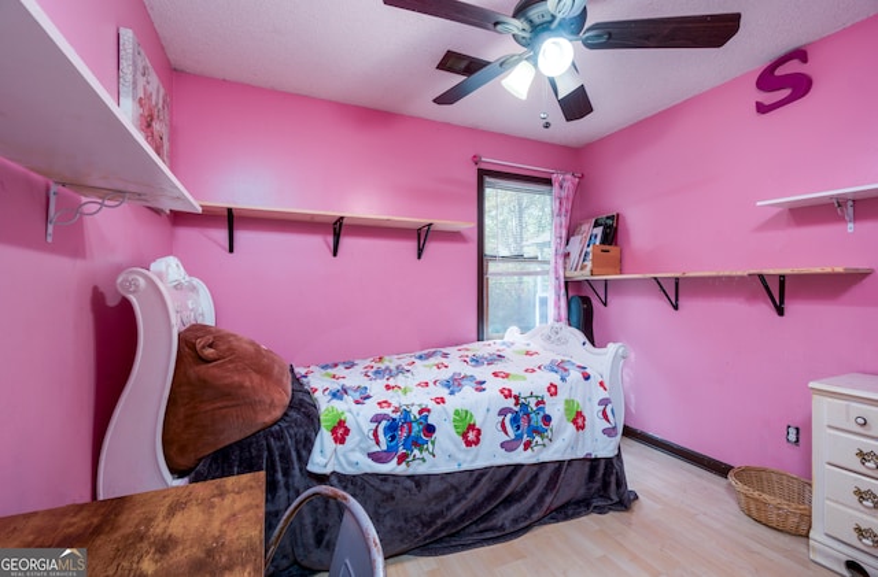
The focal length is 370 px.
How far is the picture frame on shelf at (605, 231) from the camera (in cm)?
314.6
